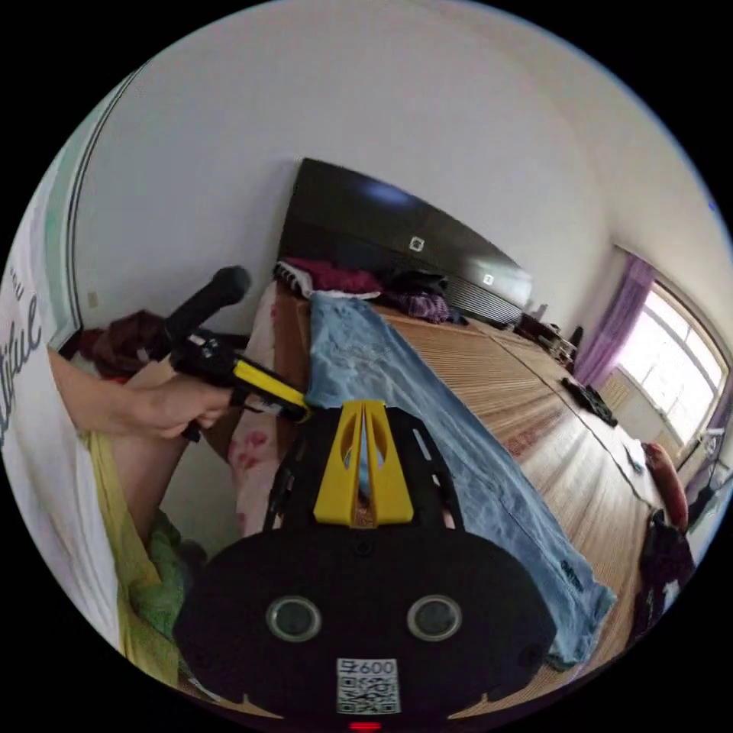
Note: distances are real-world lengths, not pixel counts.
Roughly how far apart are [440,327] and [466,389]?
423mm

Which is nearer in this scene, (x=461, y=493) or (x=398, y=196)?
(x=461, y=493)

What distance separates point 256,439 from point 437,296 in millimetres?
958

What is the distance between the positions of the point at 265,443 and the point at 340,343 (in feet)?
0.918

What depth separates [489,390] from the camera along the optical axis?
0.559 m

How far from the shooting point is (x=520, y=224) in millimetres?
1190

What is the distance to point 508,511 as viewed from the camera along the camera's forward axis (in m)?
0.242

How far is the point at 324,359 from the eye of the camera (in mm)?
423

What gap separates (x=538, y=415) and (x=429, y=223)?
1.133 meters

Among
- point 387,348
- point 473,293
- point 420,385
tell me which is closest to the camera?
point 420,385

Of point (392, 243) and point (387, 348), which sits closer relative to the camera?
point (387, 348)

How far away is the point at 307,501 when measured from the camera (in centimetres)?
6.2

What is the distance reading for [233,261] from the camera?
0.934 meters

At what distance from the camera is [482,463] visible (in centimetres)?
30.2

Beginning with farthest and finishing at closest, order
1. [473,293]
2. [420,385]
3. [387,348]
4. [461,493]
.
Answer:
[473,293] > [387,348] > [420,385] > [461,493]

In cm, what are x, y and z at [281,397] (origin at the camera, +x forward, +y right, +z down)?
(25.8, -10.0, 2.5)

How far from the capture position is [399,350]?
54.6cm

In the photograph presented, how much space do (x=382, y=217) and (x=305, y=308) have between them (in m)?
0.747

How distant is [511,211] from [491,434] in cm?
177.2

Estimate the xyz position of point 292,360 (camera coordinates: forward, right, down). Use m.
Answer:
(0.421, -0.139, -0.033)

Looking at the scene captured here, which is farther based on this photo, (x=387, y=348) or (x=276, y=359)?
(x=387, y=348)

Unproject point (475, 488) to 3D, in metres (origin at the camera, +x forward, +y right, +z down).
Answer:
(0.264, 0.164, 0.161)

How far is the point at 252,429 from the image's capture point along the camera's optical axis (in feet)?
1.019
